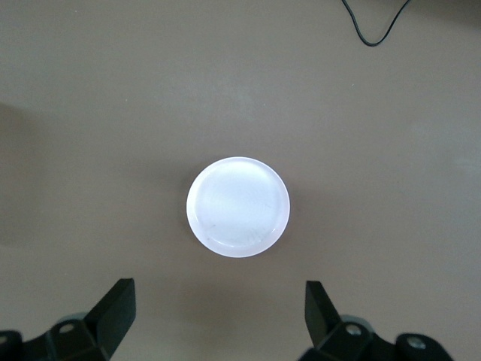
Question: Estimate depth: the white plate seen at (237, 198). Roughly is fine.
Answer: 53 cm

